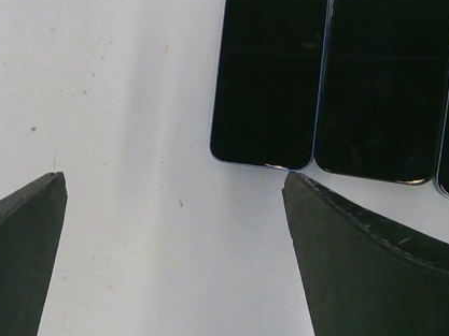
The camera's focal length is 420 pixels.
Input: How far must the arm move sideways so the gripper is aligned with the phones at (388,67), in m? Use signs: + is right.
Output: +0.134
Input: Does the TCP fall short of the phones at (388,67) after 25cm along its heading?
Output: No.
